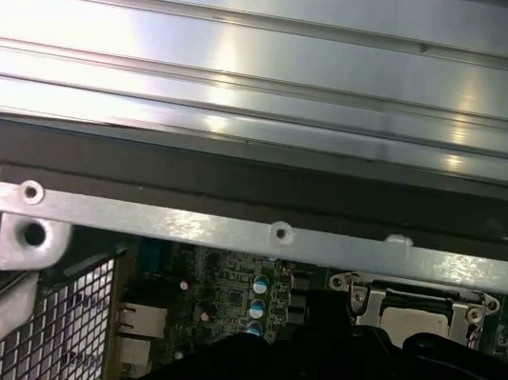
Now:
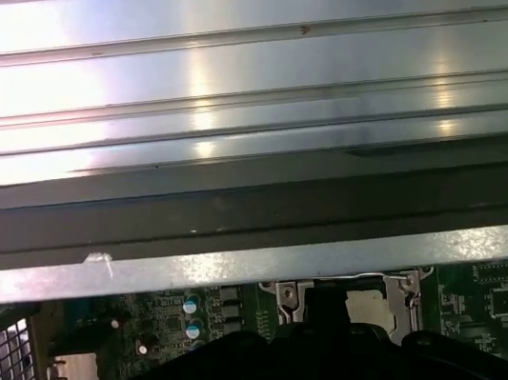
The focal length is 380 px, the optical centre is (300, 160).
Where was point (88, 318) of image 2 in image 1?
[154, 273]
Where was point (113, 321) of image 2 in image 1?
[183, 282]
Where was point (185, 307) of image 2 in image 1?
[255, 286]
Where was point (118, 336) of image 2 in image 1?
[179, 298]
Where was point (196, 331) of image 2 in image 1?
[260, 312]
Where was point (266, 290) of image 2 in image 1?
[336, 290]
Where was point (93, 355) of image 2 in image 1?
[165, 311]
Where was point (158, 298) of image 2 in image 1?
[227, 271]
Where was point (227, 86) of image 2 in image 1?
[339, 82]
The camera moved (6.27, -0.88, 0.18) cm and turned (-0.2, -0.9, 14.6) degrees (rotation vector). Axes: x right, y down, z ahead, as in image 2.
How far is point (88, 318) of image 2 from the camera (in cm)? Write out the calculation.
Same point in image 1: (154, 273)
Lens distortion: small
With the camera's turn undone = (154, 273) rotated by (0.2, 0.9, -14.6) degrees = (194, 303)
Parallax in x = 194 - 88 = 106 px
Pixels from centre = 194 - 300 = -106 px
Depth = (focal length * move right - pixels from centre * move ahead) / parallax = (380 * 6.27 - (-106) * 0.18) / 106 = (2382.6 - (-19.08)) / 106 = 2401.68 / 106 = 22.7 cm
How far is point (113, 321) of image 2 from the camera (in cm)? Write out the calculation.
Same point in image 1: (183, 282)
Lens distortion: small
With the camera's turn undone = (183, 282) rotated by (0.2, 0.9, -14.6) degrees = (224, 305)
Parallax in x = 224 - 113 = 111 px
Pixels from centre = 224 - 300 = -76 px
Depth = (focal length * move right - pixels from centre * move ahead) / parallax = (380 * 6.27 - (-76) * 0.18) / 111 = (2382.6 - (-13.68)) / 111 = 2396.28 / 111 = 21.6 cm
